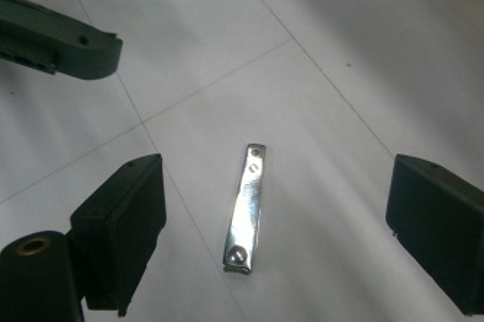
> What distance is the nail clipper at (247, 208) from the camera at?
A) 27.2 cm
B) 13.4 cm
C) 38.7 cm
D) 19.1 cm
B)
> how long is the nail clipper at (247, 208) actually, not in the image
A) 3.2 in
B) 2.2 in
B)
